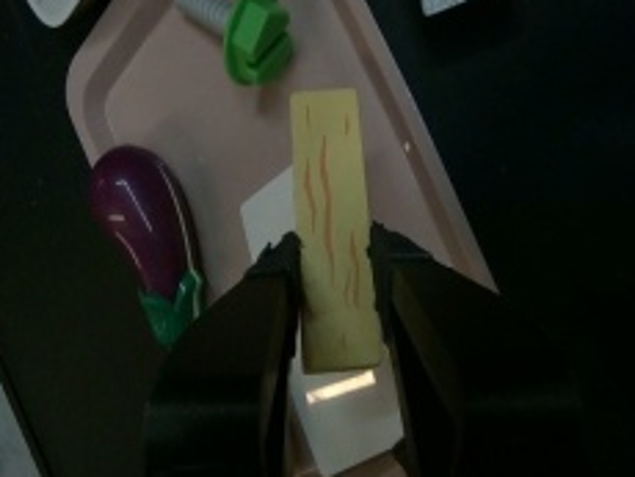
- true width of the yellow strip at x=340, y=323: 2.1 centimeters.
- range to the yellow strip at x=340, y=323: 12.9 centimeters.
